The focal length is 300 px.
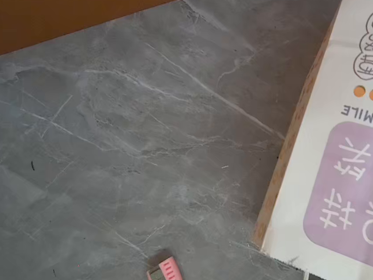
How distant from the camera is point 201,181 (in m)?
0.363

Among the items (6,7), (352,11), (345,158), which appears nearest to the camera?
(345,158)

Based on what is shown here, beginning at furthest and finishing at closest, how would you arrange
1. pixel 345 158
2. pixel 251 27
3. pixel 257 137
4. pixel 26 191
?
pixel 26 191 > pixel 251 27 > pixel 257 137 > pixel 345 158

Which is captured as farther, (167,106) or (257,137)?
(167,106)

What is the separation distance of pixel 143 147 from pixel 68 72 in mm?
144

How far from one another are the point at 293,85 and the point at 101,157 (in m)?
0.253

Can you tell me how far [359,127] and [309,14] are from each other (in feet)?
0.737

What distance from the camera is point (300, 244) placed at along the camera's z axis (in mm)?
183

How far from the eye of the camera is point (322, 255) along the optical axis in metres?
0.177

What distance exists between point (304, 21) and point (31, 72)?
0.365 metres

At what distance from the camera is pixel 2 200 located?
44.2 centimetres

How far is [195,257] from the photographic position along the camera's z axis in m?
0.348

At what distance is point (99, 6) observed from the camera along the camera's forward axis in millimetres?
420

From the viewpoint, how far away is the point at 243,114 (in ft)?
1.188

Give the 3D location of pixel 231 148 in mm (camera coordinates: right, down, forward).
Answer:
(56, 10, 359)

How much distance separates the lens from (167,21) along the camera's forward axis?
1.373 feet

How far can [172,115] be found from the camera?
0.391m

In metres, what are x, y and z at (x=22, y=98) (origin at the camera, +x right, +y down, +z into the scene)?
(-0.204, -0.049, 0.462)

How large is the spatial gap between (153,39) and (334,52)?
0.866ft

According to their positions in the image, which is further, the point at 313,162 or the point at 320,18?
the point at 320,18

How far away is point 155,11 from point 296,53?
193mm

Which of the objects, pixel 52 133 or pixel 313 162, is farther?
pixel 52 133

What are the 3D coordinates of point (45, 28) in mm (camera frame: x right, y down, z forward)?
(-169, -130, 446)
